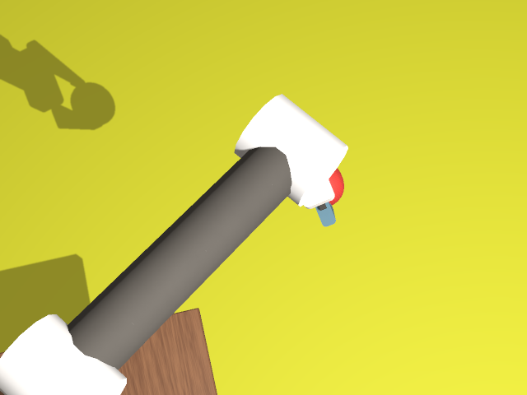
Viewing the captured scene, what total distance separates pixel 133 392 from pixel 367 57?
1.39m

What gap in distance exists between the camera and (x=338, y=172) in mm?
1173

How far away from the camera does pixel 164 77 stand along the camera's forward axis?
100.14 inches

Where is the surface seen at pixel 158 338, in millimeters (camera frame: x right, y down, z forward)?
(-172, 232, 1503)

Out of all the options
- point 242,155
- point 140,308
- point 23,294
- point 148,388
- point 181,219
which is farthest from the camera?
point 23,294

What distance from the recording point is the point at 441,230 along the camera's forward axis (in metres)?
2.42

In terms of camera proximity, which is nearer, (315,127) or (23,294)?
(315,127)

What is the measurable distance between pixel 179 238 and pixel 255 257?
5.207 feet

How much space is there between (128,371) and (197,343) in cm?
11.9

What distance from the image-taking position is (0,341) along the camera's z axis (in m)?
2.34

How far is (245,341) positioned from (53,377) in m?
1.62

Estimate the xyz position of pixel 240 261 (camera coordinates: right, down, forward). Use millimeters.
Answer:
(-61, 167, 2397)

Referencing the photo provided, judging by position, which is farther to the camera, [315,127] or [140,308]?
[315,127]

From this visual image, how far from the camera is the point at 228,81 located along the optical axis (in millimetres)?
2539

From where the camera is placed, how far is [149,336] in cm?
79.9

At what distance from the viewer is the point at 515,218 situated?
7.961 ft

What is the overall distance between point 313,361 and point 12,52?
1194 mm

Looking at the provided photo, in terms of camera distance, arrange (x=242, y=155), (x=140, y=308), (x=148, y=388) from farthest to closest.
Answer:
(x=148, y=388)
(x=242, y=155)
(x=140, y=308)

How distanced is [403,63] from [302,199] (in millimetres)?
1738

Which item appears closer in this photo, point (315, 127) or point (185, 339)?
point (315, 127)

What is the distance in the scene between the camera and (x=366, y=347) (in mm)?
2333

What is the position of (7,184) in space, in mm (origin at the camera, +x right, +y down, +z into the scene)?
(-686, -34, 2458)

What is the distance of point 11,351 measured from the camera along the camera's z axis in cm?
74.3
